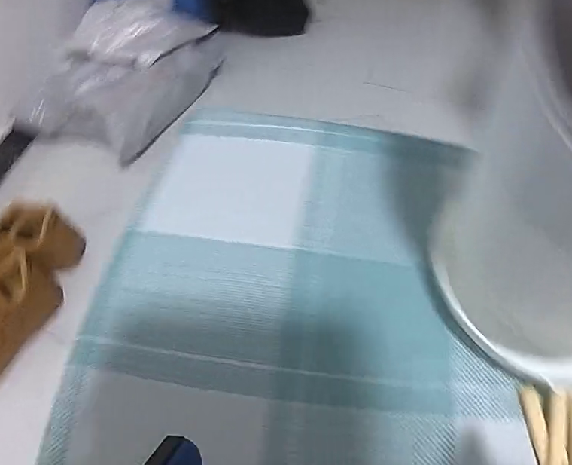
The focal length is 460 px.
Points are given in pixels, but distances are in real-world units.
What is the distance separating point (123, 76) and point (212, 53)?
9.79 inches

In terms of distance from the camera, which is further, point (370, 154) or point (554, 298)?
point (370, 154)

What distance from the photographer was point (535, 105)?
0.347 ft

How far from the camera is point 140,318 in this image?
0.20m

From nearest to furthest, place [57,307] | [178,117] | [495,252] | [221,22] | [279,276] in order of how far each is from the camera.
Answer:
[495,252] → [279,276] → [57,307] → [178,117] → [221,22]

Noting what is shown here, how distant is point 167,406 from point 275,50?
1.18 metres

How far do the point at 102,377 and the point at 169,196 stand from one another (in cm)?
10.2

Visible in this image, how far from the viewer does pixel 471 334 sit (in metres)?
0.17

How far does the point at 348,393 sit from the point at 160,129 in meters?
0.88

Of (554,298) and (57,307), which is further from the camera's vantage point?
(57,307)

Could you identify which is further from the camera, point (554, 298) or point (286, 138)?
point (286, 138)

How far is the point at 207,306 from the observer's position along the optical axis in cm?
20.0

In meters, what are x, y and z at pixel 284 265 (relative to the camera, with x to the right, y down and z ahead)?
(-0.001, 0.015, 0.214)

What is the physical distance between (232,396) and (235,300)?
1.74 inches

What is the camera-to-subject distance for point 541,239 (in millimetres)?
124

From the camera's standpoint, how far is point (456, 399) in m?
0.17

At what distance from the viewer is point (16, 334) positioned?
2.076 ft

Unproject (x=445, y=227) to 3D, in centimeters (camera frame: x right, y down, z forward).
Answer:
(7.0, -0.3, 19.9)

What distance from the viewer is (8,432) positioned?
572 millimetres

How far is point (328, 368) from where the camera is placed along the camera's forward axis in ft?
0.59

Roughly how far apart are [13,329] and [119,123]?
41.7 centimetres

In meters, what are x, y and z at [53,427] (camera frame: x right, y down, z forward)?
(-0.100, 0.072, 0.162)

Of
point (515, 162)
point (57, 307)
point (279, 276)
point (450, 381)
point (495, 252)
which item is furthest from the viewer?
point (57, 307)
